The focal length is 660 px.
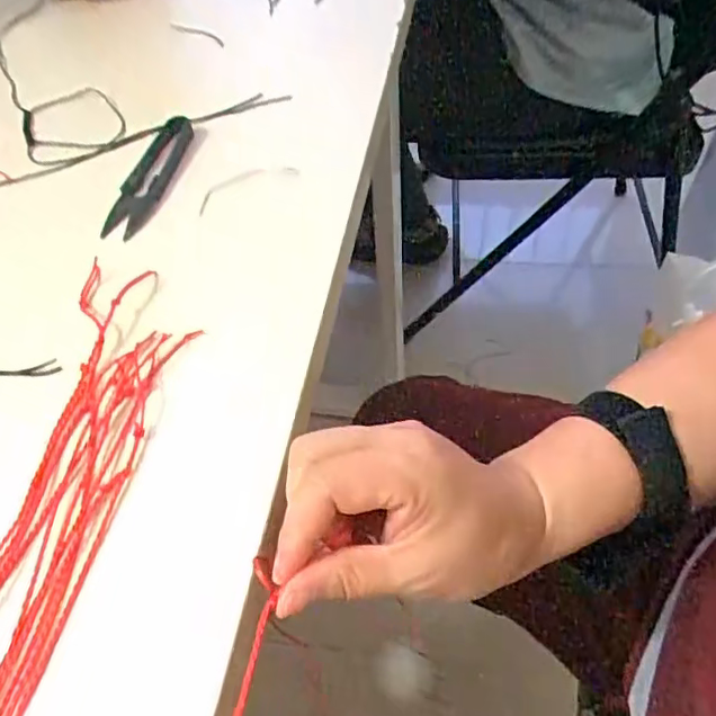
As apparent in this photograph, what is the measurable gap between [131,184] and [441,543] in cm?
27.8

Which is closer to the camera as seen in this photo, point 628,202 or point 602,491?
point 602,491

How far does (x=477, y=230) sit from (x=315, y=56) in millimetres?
820

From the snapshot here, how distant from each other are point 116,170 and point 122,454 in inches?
9.21

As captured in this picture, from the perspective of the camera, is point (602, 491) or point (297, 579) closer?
point (297, 579)

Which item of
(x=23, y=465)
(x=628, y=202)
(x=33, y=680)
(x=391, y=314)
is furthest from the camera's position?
(x=628, y=202)

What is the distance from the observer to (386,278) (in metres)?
1.066

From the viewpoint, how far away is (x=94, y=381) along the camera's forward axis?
310mm

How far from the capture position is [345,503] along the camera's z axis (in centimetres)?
23.9

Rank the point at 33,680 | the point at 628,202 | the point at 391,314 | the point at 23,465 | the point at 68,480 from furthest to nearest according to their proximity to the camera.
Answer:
the point at 628,202, the point at 391,314, the point at 23,465, the point at 68,480, the point at 33,680

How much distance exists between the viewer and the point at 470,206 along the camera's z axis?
1272 mm

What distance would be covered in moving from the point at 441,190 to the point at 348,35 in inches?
29.06

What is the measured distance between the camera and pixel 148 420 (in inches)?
11.56

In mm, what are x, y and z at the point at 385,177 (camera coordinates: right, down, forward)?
(37, -240, 874)

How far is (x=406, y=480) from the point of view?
243 mm

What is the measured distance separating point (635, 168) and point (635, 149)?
0.045 meters

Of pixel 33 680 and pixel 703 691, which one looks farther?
pixel 703 691

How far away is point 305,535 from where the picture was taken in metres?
0.242

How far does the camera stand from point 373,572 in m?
0.248

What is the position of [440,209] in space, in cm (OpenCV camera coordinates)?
(16.8, -30.0, 133.1)

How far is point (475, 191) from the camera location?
1.234m

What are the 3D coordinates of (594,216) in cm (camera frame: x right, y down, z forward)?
(49.1, -29.3, 136.2)

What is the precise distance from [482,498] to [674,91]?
81.6 cm
